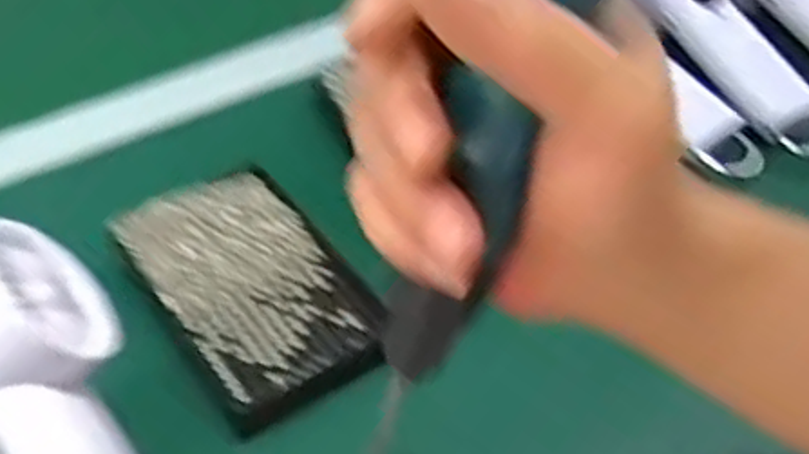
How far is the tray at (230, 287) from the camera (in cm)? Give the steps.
Edges: (190, 186), (323, 397)
True span ≈ 12.4 cm
Span in pixels = sqrt((323 - 190)^2 + (397 - 186)^2) = 249 px
Focal length ≈ 1010 px
Distance from the camera = focal length * true span / span in pixels = 1010 * 12.4 / 249 = 50.3 cm
